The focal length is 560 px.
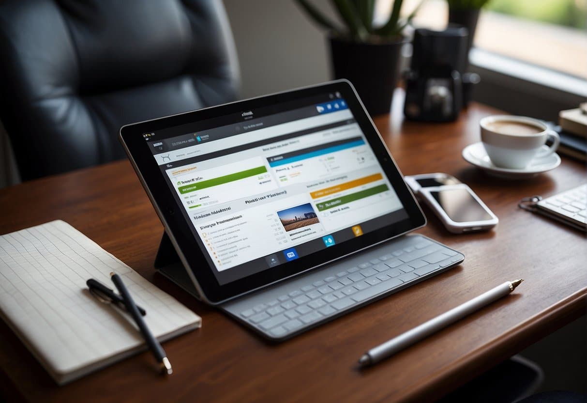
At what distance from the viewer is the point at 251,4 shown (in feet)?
6.79

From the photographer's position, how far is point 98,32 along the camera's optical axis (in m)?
1.32

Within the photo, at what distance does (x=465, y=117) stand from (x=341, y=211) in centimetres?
77

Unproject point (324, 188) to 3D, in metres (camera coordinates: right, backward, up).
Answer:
(0.05, -0.83, 0.02)

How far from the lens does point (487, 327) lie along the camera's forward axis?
68 centimetres

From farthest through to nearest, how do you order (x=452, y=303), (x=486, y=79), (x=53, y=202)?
(x=486, y=79), (x=53, y=202), (x=452, y=303)

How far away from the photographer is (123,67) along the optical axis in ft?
4.52

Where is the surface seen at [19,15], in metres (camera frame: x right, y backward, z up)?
(-0.60, -1.22, 0.40)

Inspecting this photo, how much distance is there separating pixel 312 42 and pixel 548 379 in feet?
4.91

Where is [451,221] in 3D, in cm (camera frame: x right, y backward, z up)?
(26, -91, -3)

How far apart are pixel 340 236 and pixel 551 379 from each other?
1.09 meters

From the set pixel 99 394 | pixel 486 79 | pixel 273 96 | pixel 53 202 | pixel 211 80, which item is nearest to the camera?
pixel 99 394

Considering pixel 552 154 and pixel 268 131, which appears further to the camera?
pixel 552 154

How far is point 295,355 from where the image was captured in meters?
0.63

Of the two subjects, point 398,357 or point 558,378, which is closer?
point 398,357

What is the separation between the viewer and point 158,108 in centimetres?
145

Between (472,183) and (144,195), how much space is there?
0.63m

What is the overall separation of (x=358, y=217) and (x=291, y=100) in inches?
8.3

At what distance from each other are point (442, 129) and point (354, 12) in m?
0.41

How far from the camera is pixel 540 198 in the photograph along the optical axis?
1016mm

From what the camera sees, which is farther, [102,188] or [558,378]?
[558,378]

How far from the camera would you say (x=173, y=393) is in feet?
1.88

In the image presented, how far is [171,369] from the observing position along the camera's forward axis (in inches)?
23.7
